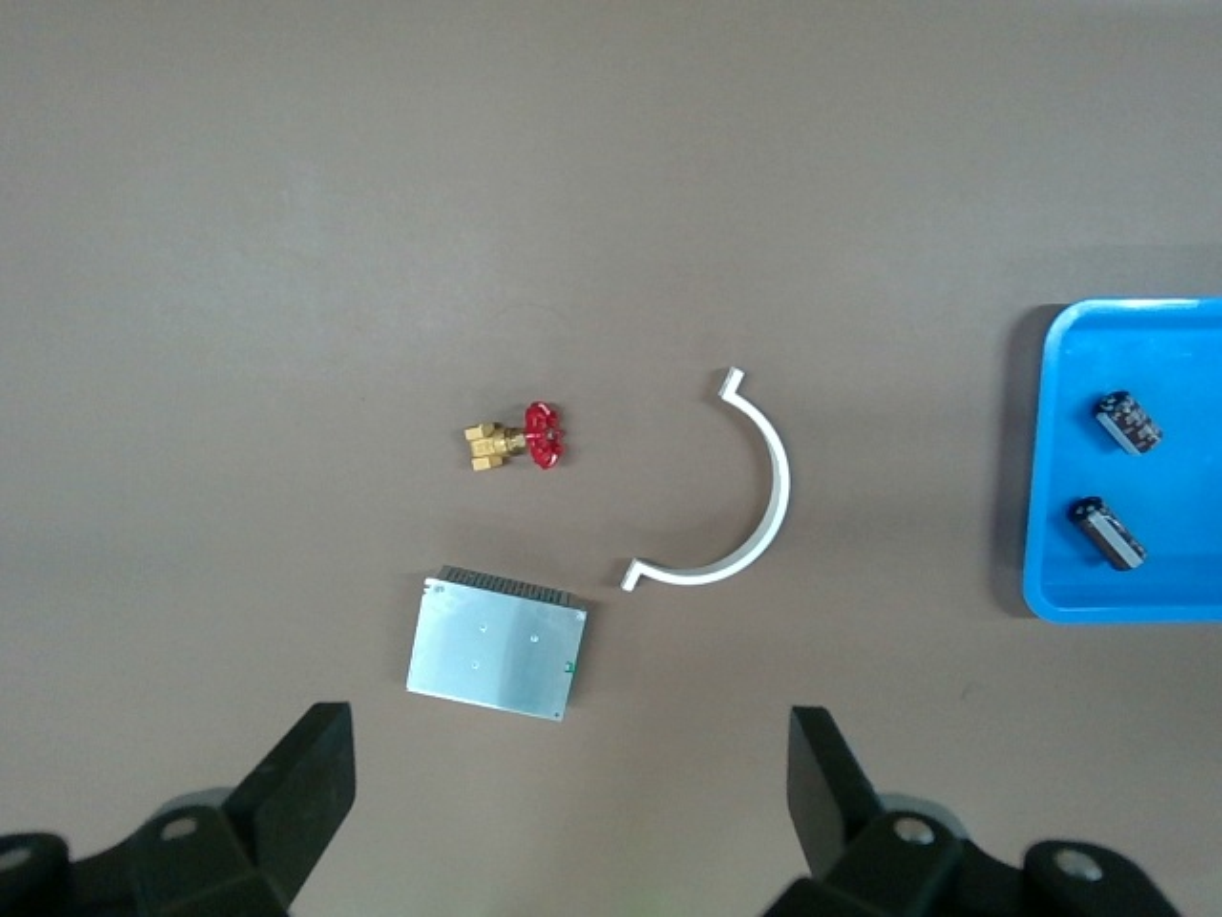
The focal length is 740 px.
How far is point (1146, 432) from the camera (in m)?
0.583
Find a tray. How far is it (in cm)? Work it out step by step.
Pixel: (1156, 348)
Endpoints: (1122, 300), (1122, 621)
Size in the image = 621 - 300 = 321 px
Actual size: about 26.1 cm
Depth = focal length * actual size / size in the image = 740 * 26.1 / 321 = 60.2 cm
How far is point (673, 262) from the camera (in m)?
0.582
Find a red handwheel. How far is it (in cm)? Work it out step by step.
Pixel: (545, 438)
Endpoints: (540, 401), (547, 468)
Size in the image = sqrt((547 - 540)^2 + (468 - 401)^2) = 67 px
Actual size: about 5.1 cm
Depth = focal length * actual size / size in the image = 740 * 5.1 / 67 = 56.3 cm
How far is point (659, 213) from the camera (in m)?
0.576
